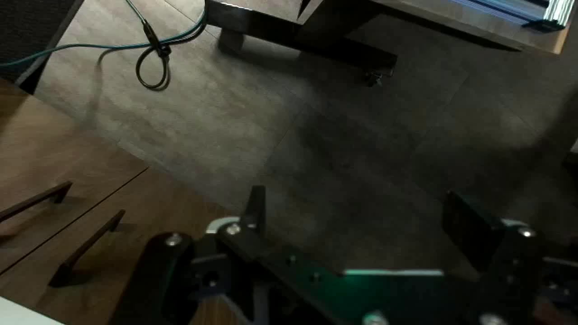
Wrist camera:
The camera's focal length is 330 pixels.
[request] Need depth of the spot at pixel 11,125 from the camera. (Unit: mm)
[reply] about 736 millimeters
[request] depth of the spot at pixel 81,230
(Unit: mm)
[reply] about 556 millimeters
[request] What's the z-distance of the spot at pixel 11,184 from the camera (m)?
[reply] about 0.555 meters
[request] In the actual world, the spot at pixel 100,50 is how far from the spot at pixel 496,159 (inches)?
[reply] about 59.1 inches
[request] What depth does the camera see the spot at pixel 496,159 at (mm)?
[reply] about 1327 millimeters
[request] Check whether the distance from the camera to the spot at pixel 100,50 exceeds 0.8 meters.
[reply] yep
